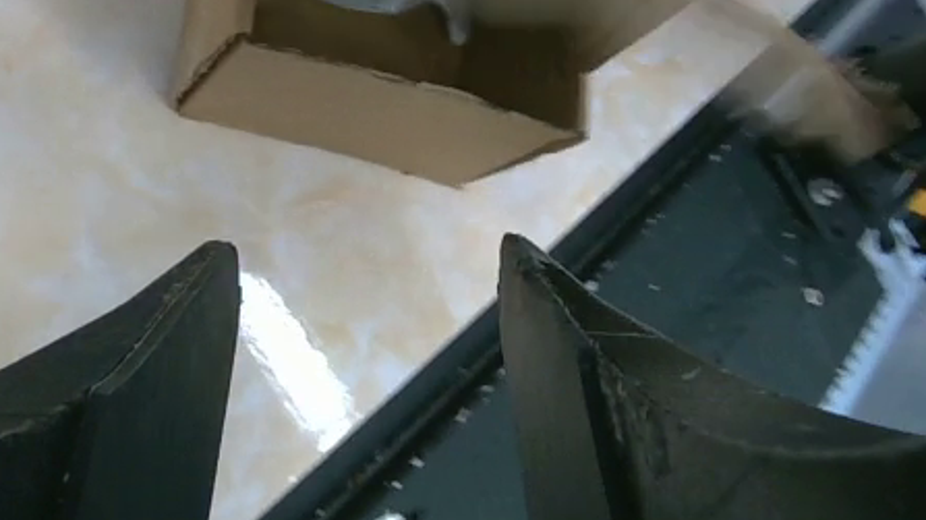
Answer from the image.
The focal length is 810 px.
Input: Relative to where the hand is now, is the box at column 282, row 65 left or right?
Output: left
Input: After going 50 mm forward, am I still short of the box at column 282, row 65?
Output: yes
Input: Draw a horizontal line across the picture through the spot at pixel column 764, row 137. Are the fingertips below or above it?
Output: below
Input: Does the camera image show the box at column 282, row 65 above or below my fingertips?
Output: above
